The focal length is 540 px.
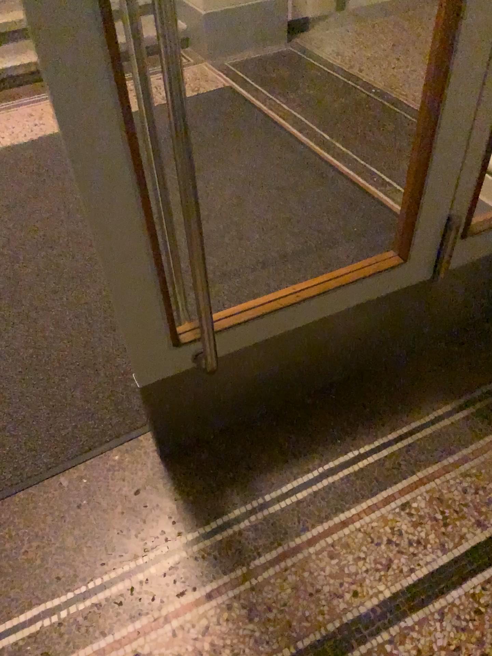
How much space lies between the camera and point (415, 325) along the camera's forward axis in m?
1.62

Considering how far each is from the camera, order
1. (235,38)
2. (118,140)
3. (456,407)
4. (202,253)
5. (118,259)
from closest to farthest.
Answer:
(118,140), (118,259), (202,253), (456,407), (235,38)

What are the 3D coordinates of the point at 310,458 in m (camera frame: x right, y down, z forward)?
(0.18, 0.38, 1.49)

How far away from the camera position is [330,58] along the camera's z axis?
240cm

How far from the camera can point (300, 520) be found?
1.37 m

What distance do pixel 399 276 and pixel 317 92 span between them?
6.84 ft

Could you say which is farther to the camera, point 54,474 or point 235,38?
point 235,38

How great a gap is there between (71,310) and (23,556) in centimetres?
87

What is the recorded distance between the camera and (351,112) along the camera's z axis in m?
2.93

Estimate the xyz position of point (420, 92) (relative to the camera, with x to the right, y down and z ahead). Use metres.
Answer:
(0.36, -0.47, 1.12)

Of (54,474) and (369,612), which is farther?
(54,474)

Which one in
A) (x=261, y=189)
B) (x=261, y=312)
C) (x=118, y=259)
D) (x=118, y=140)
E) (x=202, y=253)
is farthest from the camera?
(x=261, y=189)

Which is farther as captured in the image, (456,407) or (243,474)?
(456,407)

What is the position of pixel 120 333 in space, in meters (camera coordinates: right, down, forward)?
(-0.26, 0.03, 1.14)

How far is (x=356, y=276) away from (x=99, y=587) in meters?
0.97

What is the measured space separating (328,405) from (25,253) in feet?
4.50

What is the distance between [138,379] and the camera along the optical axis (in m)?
1.26

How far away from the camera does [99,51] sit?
78 centimetres

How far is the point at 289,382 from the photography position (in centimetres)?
154

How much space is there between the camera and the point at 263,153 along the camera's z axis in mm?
2662

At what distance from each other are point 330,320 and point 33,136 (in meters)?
2.23

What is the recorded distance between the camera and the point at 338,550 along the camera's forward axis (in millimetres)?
1310

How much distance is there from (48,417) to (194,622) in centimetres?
73
